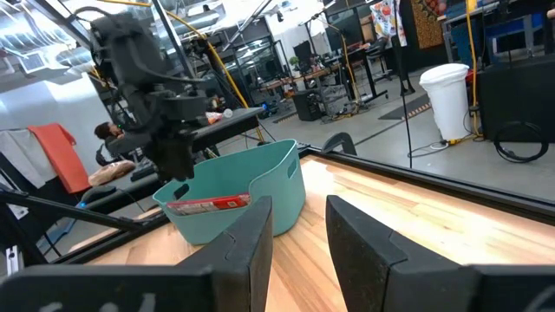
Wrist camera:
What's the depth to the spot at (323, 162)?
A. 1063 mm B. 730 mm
B
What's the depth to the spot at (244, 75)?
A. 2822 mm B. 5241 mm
B
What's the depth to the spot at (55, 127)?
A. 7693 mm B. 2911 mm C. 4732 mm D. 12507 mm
C
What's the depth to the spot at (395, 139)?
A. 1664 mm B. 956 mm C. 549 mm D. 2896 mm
D
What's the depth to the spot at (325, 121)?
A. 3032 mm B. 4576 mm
B
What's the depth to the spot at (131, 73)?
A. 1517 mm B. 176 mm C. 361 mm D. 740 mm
C
